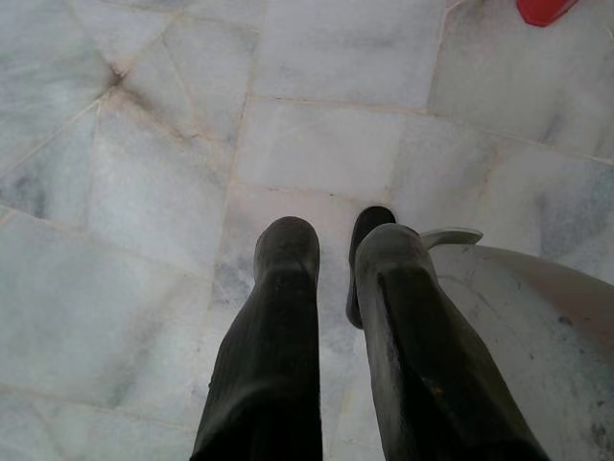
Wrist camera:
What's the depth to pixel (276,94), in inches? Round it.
about 25 in
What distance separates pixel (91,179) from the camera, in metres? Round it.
about 0.66 m
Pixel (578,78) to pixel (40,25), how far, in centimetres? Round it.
about 89 cm
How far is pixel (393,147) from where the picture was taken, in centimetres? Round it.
about 64 cm
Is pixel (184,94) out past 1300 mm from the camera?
no
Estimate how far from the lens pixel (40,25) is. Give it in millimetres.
about 654 mm
